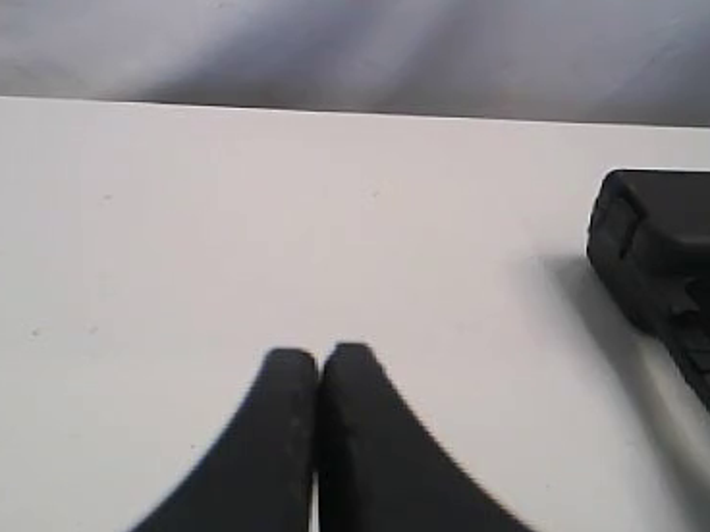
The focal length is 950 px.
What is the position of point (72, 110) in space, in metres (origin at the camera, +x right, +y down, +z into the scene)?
(-0.206, -0.113, 0.678)

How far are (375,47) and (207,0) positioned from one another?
6.31 inches

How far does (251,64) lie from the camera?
0.864 meters

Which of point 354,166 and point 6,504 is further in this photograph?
point 354,166

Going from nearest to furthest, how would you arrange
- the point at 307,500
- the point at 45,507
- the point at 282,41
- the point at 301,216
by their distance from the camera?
the point at 307,500
the point at 45,507
the point at 301,216
the point at 282,41

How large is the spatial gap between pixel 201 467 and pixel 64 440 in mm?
332

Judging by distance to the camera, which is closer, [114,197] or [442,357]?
[442,357]

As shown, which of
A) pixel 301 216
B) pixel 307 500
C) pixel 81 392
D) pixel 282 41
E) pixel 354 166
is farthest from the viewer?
pixel 282 41

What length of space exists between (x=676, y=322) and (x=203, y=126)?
0.362m

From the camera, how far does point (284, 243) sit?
542mm

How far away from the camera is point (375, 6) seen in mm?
854

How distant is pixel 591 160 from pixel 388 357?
0.275 meters

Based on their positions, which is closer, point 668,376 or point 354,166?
point 668,376

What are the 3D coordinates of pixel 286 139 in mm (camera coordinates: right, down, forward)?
(-48, -89, 659)

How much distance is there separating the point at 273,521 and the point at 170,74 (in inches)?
32.54

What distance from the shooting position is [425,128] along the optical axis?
2.279 feet

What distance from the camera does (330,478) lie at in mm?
100

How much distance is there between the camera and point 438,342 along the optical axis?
0.474 meters

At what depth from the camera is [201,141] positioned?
0.648 metres

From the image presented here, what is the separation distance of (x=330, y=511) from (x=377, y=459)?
17mm

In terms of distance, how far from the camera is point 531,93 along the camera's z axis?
0.921 metres

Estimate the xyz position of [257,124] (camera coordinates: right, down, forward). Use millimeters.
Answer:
(-70, -103, 678)

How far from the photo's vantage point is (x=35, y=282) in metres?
0.492
